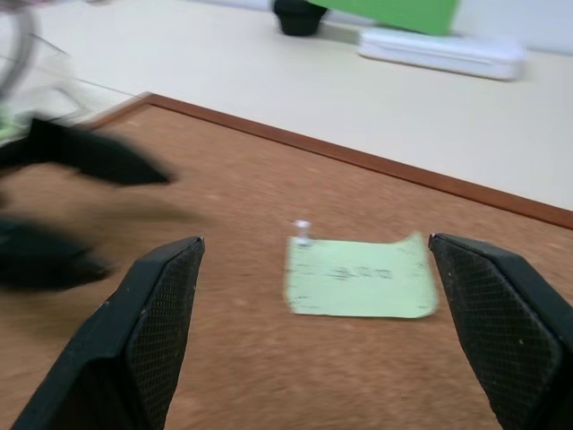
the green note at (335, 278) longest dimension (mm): 75
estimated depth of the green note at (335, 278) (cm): 18.0
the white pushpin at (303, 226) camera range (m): 0.191
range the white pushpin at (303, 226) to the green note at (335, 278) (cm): 3.3
